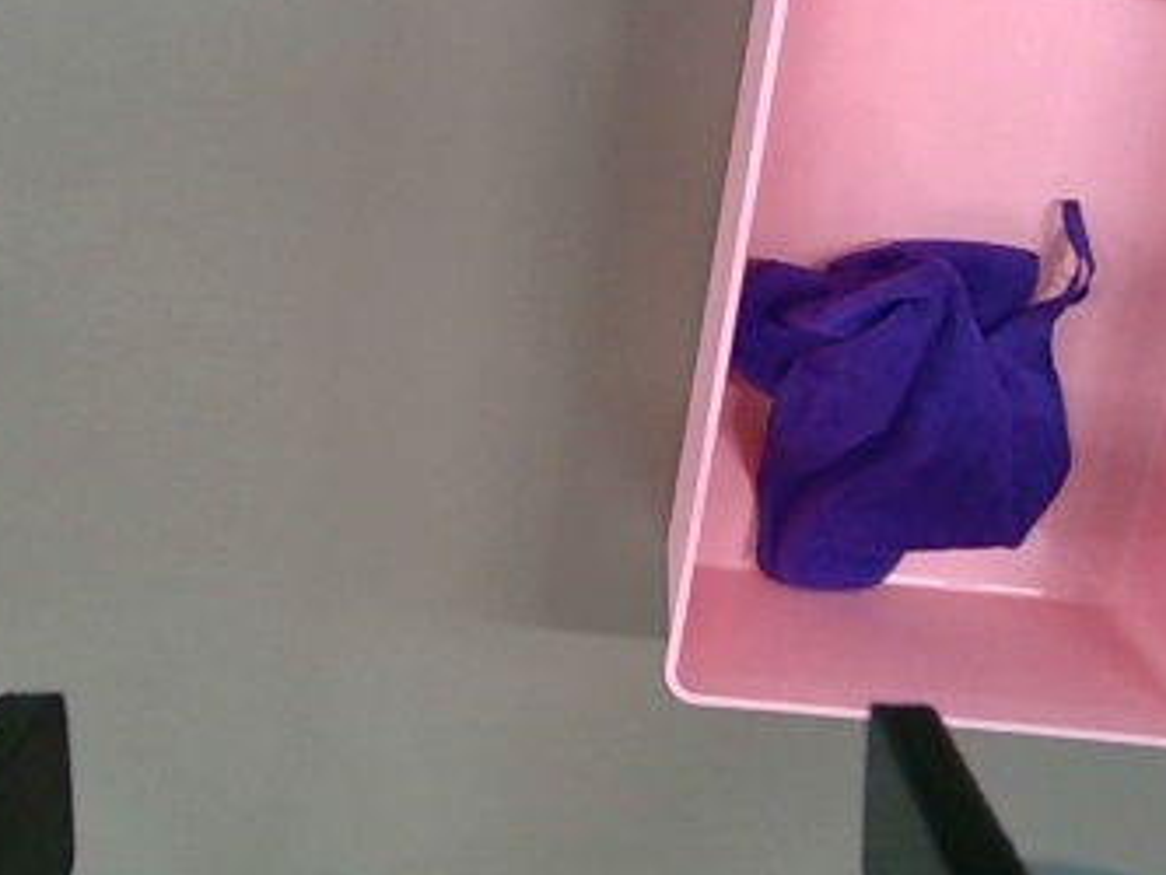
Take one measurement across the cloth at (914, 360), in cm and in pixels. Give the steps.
True size ≈ 14.5 cm
Opposite edges: (892, 242), (949, 549)
Apparent size = √((949 − 892)² + (549 − 242)²) = 312 px
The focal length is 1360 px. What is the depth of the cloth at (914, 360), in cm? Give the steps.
Depth = focal length × true size / apparent size = 1360 × 14.5 / 312 = 63.2 cm
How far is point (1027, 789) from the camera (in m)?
0.681
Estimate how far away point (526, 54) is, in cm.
57.8
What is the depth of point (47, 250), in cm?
59.3
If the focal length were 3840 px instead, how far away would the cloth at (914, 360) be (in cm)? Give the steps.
Depth = focal length × true size / apparent size = 3840 × 14.5 / 312 = 178.5 cm
